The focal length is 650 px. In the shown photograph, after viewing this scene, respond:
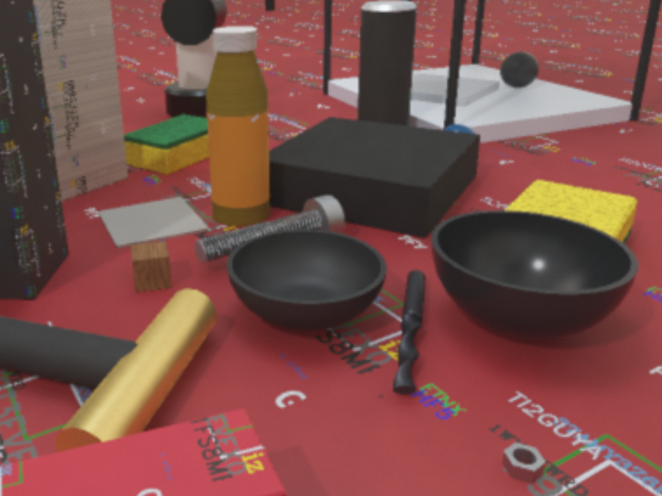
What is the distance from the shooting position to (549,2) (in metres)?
1.855

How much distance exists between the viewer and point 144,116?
758mm

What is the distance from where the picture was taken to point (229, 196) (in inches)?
18.33

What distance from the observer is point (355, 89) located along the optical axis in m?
0.806

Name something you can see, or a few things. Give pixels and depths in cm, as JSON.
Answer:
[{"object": "bolt", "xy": [313, 217], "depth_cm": 44.4}, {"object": "box", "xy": [376, 172], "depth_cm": 47.5}]

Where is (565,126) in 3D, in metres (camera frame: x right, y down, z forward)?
(0.236, -0.129, 0.713)

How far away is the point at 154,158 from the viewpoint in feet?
1.867

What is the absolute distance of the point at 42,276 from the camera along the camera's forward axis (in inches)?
14.99

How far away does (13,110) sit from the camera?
0.330 metres

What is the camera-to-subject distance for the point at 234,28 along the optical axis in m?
0.437
